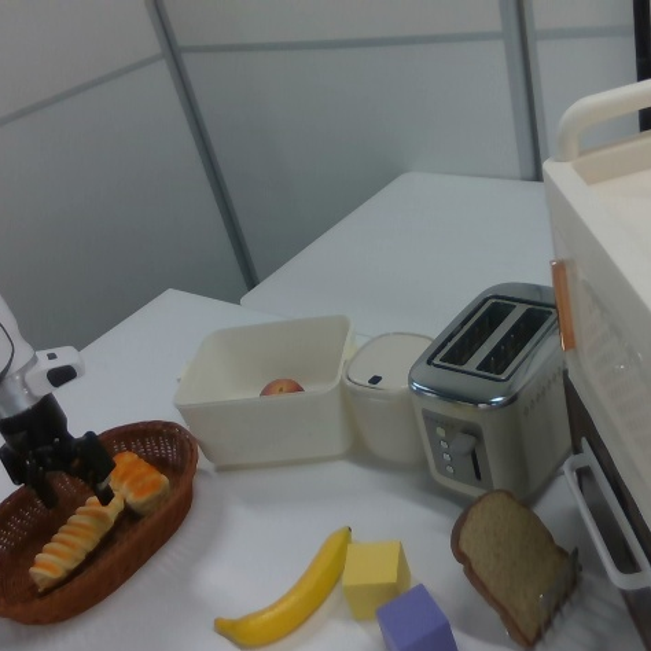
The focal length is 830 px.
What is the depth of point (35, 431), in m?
1.011
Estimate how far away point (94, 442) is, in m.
1.042
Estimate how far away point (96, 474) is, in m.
1.045
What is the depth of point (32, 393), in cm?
99.5
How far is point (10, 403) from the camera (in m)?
0.981
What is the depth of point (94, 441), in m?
1.043
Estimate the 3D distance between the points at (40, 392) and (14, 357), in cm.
5.2
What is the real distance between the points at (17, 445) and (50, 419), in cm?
4.9
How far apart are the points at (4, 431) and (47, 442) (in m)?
0.050
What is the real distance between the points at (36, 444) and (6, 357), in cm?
14.4
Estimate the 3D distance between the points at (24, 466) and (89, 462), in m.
0.134
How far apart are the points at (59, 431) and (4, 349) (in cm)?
15.3
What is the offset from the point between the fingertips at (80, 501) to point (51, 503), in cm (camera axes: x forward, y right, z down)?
1.0, -4.2, 0.4
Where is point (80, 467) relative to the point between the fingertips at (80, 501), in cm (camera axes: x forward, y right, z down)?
-5.0, 1.8, -5.4
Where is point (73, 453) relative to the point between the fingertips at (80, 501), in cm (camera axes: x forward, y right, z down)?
-4.2, 0.6, -7.0
